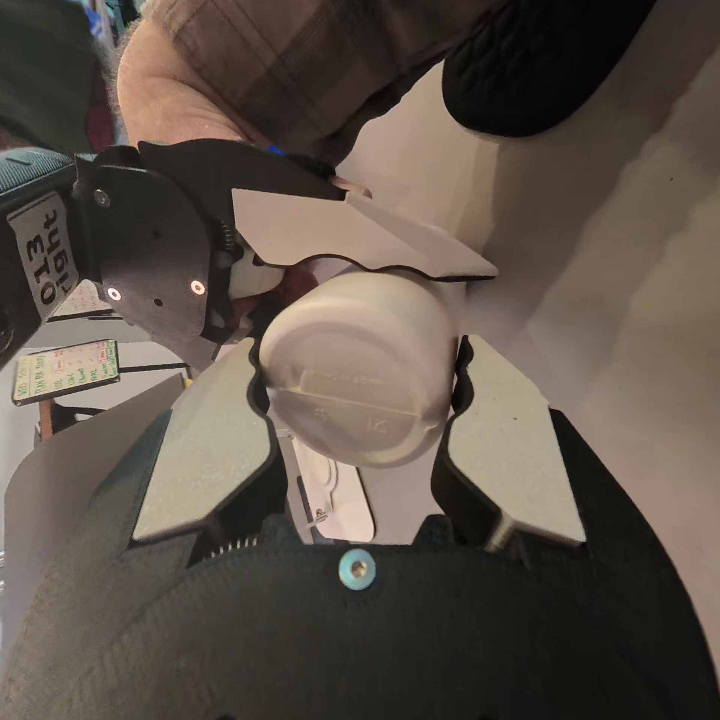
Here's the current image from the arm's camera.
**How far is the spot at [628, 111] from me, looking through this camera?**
17.4 cm.

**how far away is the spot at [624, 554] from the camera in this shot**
5.4 cm.

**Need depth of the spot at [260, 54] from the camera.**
13.9 cm.

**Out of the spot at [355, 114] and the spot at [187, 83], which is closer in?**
The spot at [187, 83].

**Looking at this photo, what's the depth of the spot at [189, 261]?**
12.1 cm.

